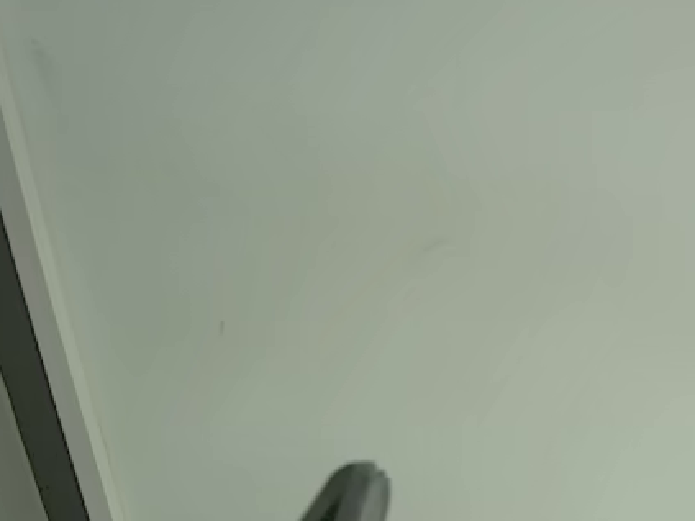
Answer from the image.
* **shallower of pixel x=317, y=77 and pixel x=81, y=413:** Pixel x=317, y=77
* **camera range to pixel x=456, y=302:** 0.625 m
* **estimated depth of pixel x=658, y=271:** 0.574 m
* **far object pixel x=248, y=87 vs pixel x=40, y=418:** Pixel x=40, y=418
